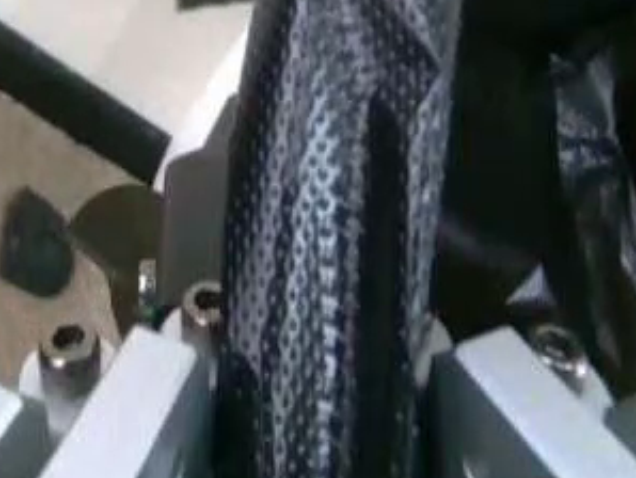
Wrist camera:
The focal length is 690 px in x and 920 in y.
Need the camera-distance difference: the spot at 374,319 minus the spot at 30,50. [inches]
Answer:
-15.7 inches
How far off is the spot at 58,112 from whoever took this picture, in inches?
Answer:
20.5 inches
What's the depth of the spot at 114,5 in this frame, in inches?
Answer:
18.1 inches
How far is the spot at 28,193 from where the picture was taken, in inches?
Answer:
19.8 inches
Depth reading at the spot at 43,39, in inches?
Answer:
18.9 inches
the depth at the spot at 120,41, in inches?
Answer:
19.0 inches
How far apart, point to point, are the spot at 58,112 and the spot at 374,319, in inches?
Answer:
19.3 inches
